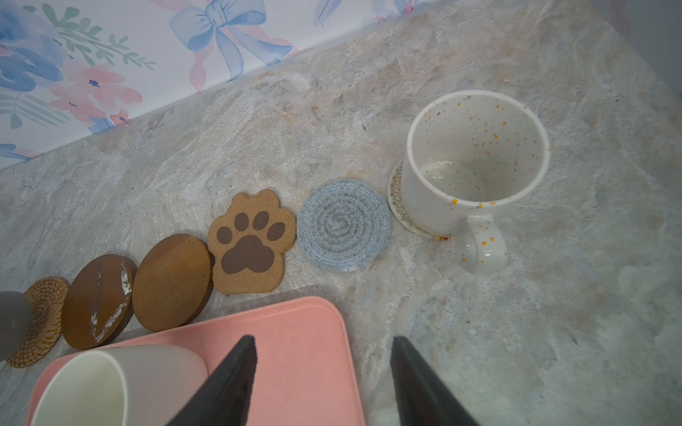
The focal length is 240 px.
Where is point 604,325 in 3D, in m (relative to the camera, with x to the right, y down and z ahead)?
(0.233, 0.087, 0.197)

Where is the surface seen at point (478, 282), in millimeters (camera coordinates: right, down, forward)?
(149, 63, 228)

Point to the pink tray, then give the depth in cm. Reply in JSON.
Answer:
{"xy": [288, 324], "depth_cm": 25.1}

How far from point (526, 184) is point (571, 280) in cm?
12.6

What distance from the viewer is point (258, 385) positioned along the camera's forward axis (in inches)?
9.39

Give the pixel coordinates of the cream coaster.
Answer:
(396, 199)

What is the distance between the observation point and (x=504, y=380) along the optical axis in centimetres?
20.0

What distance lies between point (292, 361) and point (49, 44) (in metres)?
0.524

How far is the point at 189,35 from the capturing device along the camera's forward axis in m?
0.367

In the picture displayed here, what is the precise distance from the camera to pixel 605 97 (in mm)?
257

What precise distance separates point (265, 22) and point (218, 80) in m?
0.128

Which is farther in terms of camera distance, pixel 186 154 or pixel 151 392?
pixel 186 154

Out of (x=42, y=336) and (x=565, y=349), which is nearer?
(x=565, y=349)

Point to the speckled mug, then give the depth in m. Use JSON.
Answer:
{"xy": [476, 147], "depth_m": 0.222}

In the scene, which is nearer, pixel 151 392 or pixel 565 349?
pixel 151 392

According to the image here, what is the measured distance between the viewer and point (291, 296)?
0.264 metres

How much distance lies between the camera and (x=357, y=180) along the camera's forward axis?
292 millimetres

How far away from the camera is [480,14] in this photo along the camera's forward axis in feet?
1.091

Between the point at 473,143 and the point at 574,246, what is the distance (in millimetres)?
128

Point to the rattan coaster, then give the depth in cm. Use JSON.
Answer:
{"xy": [44, 306], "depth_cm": 33.3}

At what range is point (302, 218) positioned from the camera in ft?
0.938
